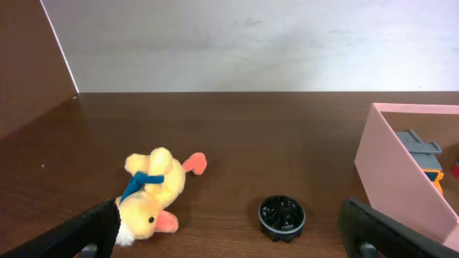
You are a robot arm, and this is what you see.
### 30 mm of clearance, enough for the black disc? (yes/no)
no

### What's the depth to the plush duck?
The depth is 268 mm.

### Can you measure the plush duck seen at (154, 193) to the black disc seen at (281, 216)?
Best guess: 147 mm.

